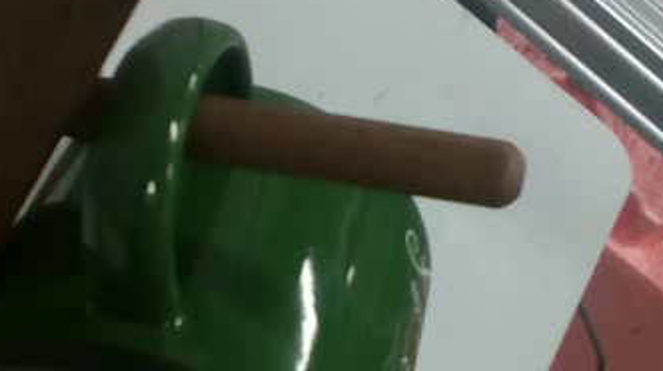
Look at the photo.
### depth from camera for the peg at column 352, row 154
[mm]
Approximately 164 millimetres.

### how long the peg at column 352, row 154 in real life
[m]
Approximately 0.046 metres.

